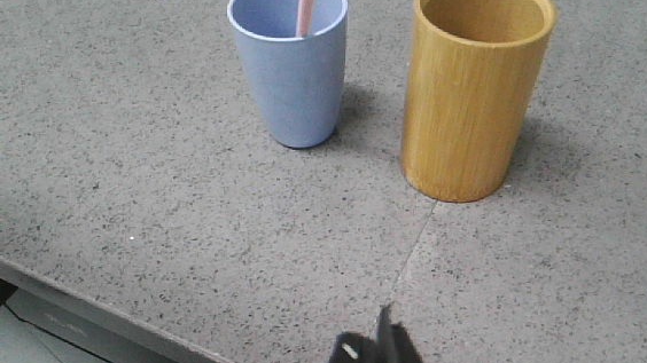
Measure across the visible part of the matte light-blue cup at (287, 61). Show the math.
Physical span: about 7.0 cm
Edge pixels: (241, 61), (344, 61)
Span in pixels = 344 - 241 = 103 px
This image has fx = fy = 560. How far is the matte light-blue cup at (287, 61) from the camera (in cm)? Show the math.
Depth = focal length * physical span / span in pixels = 560 * 7.0 / 103 = 38.1 cm
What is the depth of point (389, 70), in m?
0.504
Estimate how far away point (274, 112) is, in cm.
40.8
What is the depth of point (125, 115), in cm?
46.7
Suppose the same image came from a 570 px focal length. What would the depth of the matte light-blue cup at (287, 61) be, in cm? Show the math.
Depth = focal length * physical span / span in pixels = 570 * 7.0 / 103 = 38.7 cm
